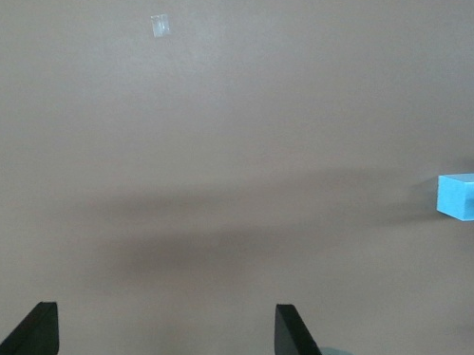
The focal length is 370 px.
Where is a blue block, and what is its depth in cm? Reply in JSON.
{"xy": [464, 194], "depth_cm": 55.0}
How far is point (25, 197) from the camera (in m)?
0.587
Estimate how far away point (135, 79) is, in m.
0.553
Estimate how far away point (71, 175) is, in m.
0.581
